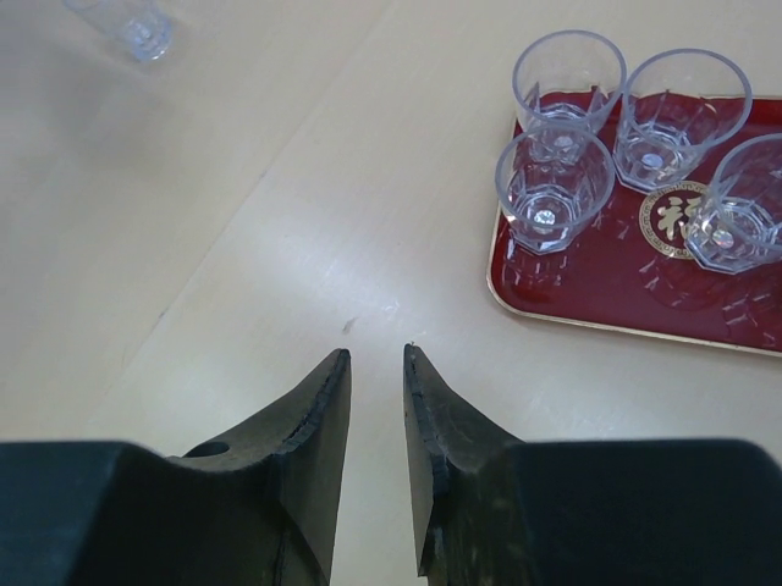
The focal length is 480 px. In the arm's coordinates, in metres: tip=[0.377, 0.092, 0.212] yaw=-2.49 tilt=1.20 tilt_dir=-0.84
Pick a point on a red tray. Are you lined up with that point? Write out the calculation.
Red tray: pixel (628, 275)
Spot straight below the gripper: (443, 409)
Error right in the picture: about 0.125 m
Error up in the picture: about 0.081 m
Picture right, in the arm's axes = (cos(yaw), sin(yaw)) = (cos(-2.49), sin(-2.49)) = (-0.795, -0.606)
Picture up, in the arm's axes = (-sin(yaw), cos(yaw)) = (0.606, -0.795)
Move = error right * picture right + error up * picture up = 0.125 * (-0.795, -0.606) + 0.081 * (0.606, -0.795) = (-0.050, -0.140) m
Goal = tip + move = (0.377, 0.092) + (-0.050, -0.140) = (0.327, -0.048) m
Length of the move = sqrt((-0.050)^2 + (-0.140)^2) = 0.149 m
Lined up (within 0.02 m)? 0.149 >= 0.02, so no
